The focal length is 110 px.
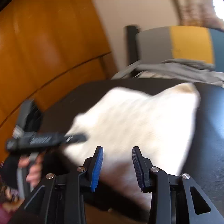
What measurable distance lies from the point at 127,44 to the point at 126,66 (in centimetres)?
42.1

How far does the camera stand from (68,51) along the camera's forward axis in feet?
3.081

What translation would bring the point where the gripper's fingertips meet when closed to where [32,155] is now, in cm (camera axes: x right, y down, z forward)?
(-15.2, 2.6, 1.4)

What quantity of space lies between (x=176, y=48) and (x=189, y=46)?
137 millimetres

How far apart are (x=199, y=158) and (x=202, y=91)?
0.980 feet

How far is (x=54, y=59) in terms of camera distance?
842 millimetres

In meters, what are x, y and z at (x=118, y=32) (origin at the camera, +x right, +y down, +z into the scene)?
(0.076, -1.118, 1.170)

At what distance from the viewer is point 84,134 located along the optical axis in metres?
0.204

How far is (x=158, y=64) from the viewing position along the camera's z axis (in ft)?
2.638

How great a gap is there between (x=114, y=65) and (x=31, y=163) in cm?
161.8

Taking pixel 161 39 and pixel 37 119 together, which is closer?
pixel 37 119

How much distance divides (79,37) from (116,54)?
651 mm

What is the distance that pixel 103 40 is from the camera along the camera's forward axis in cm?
125.6

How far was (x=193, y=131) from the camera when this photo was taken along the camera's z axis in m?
0.190

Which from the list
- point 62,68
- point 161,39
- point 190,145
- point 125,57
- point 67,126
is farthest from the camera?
point 125,57

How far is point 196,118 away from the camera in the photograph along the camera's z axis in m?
0.218

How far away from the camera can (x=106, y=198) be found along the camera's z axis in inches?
5.57

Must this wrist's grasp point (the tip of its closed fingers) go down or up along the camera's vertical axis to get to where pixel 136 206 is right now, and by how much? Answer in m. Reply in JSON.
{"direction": "down", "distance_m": 0.100}

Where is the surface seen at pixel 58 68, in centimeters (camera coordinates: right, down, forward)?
(-53.8, -44.6, 90.8)

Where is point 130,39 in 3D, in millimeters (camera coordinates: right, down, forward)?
(205, -879, 1039)

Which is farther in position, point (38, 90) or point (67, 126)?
point (38, 90)

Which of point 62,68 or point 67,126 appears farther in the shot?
point 62,68

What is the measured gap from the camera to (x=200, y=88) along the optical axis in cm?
32.0

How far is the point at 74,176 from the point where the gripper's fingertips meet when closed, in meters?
0.078

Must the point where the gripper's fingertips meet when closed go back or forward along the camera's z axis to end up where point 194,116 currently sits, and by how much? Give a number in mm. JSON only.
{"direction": "forward", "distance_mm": 101}

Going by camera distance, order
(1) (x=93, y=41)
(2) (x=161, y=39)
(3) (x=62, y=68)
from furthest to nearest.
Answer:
(1) (x=93, y=41) → (3) (x=62, y=68) → (2) (x=161, y=39)

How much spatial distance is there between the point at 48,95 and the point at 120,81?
2.377 feet
